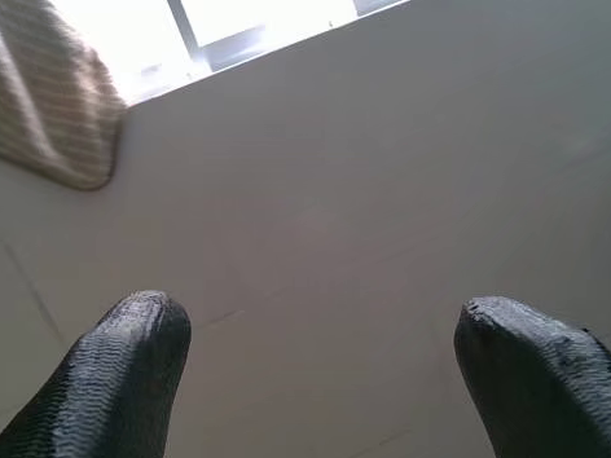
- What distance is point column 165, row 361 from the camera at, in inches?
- 3.4 in
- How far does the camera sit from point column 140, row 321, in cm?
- 8.2 cm
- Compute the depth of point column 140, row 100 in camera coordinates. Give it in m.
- 0.512 m
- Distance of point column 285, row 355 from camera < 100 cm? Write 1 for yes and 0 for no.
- 1
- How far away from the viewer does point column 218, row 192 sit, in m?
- 0.542 m
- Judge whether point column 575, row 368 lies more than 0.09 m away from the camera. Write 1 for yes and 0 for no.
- 0
